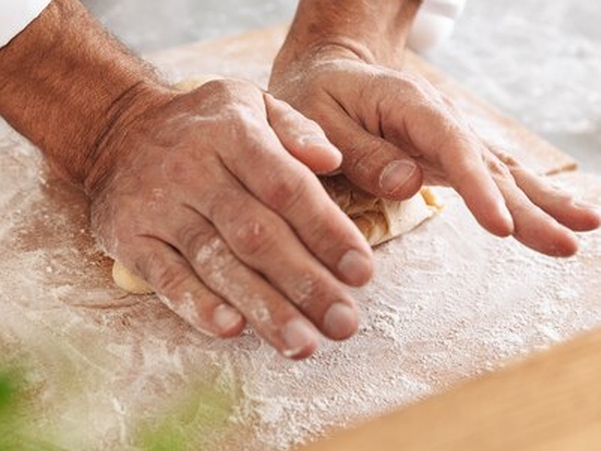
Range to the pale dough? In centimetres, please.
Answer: approximately 76.6 cm
